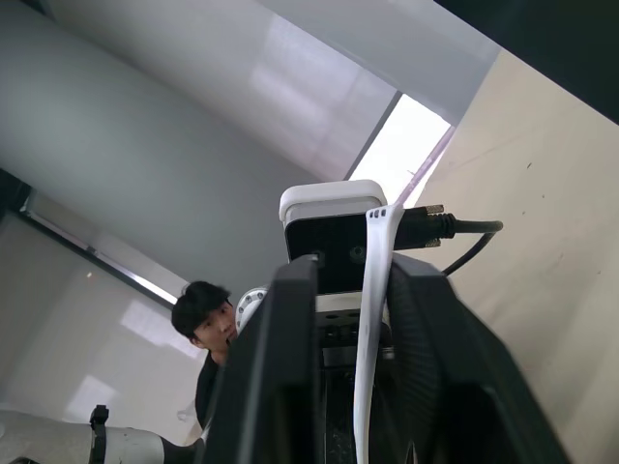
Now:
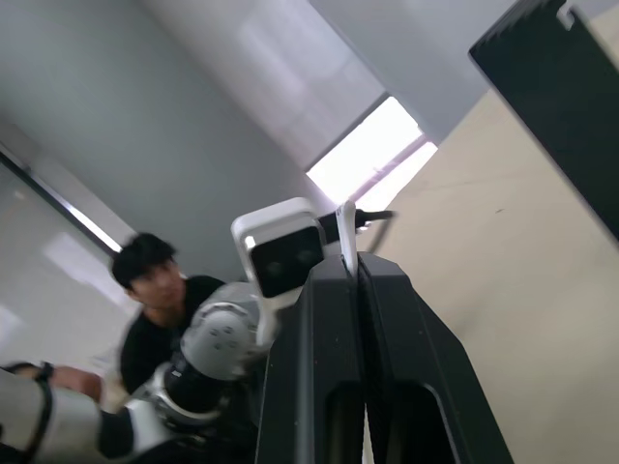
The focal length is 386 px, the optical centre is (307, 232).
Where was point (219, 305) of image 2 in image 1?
moved
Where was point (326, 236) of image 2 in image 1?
moved
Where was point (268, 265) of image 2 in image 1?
moved
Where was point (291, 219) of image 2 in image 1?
moved
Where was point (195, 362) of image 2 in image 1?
moved
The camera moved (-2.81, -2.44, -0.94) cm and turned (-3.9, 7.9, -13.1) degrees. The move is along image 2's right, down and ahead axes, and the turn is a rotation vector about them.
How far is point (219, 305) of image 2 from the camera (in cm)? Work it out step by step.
In image 1: it moved, so can't triangulate
Depth ≈ 30.2 cm
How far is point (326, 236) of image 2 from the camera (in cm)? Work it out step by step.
In image 1: it moved, so can't triangulate
Depth ≈ 21.6 cm
